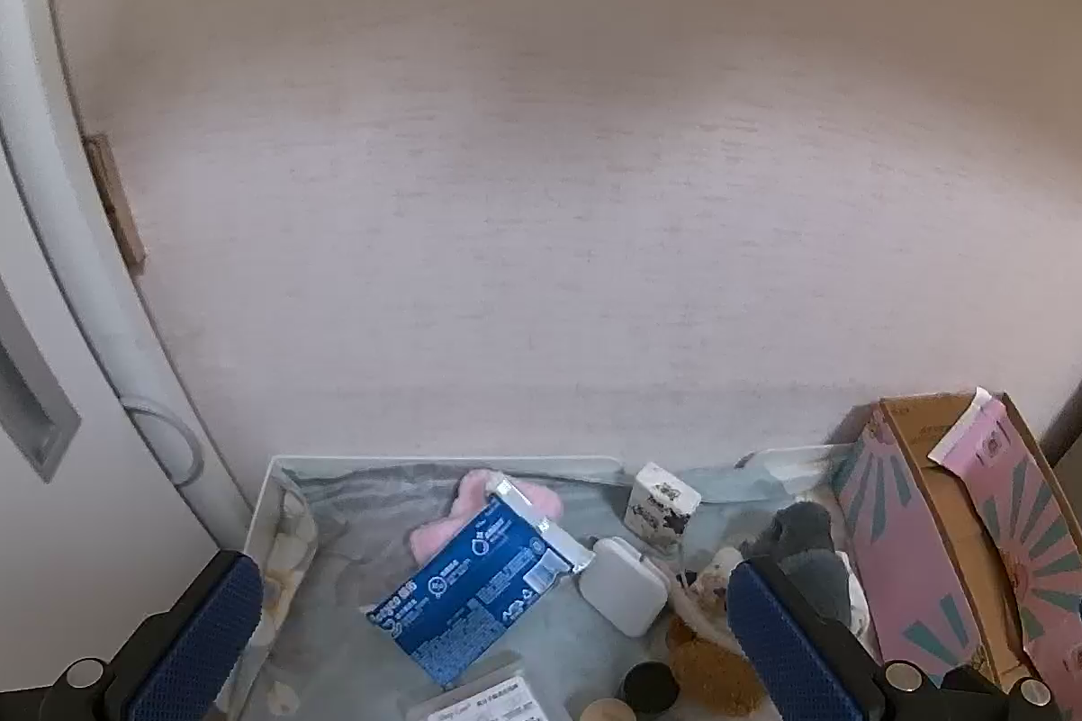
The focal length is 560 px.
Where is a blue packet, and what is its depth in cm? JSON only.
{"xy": [470, 601], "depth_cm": 34.6}
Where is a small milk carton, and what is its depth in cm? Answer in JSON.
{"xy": [663, 505], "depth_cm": 38.4}
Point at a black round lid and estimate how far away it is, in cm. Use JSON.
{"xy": [652, 687], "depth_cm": 33.0}
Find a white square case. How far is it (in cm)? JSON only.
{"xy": [620, 597], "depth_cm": 37.6}
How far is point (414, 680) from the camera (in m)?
0.366
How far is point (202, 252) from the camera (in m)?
0.282
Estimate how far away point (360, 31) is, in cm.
20.3
